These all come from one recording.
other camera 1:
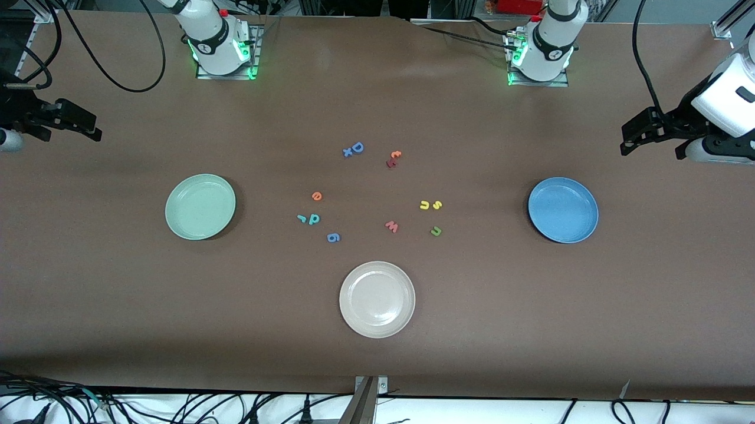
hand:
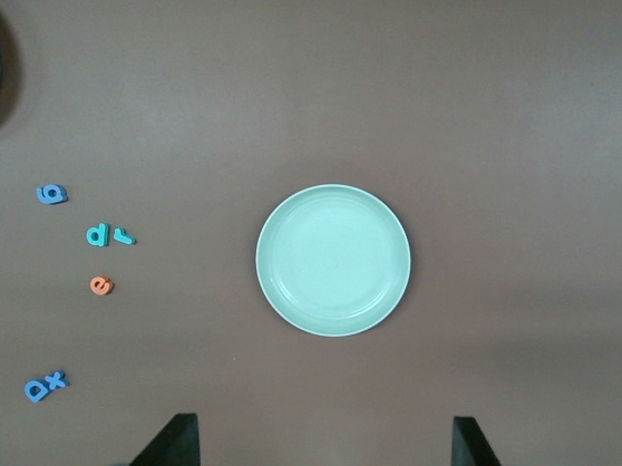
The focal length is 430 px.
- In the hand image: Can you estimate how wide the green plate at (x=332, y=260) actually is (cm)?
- 20.0 cm
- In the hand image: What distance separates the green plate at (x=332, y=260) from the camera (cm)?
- 57.4 cm
